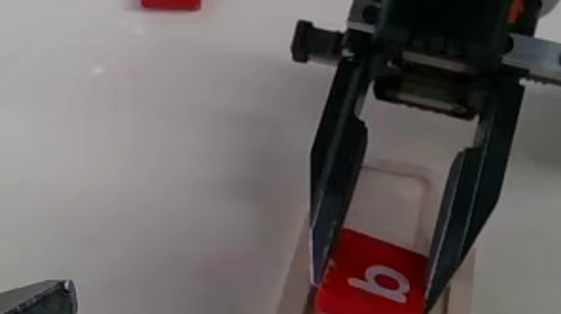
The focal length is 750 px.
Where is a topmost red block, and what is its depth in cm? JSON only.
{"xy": [372, 288], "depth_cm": 22.7}
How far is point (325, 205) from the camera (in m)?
0.225
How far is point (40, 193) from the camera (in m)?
0.274
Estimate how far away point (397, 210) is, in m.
0.268
